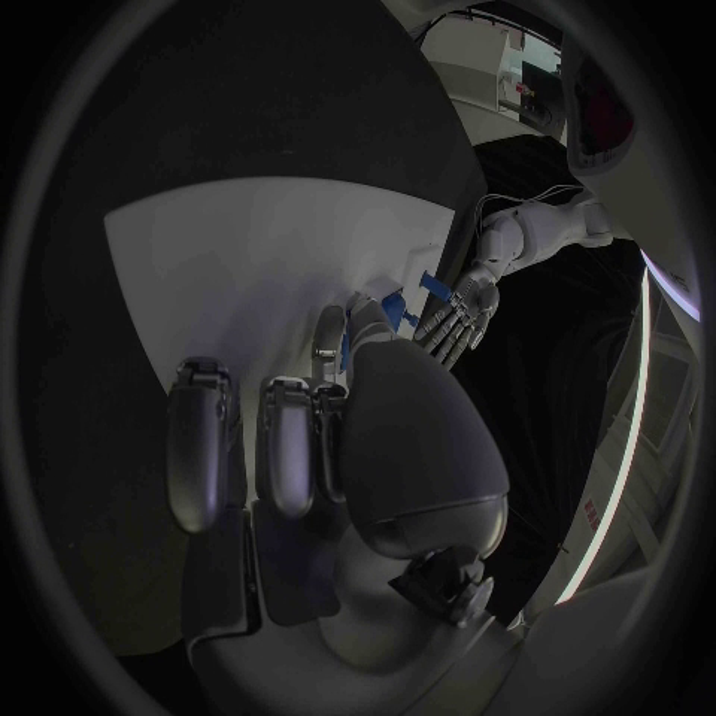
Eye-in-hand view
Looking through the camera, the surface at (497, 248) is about 0.346 m away.
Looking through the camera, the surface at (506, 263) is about 0.352 m away.
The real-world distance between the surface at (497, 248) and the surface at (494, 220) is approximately 0.074 m.
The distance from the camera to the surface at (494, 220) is 0.362 m.
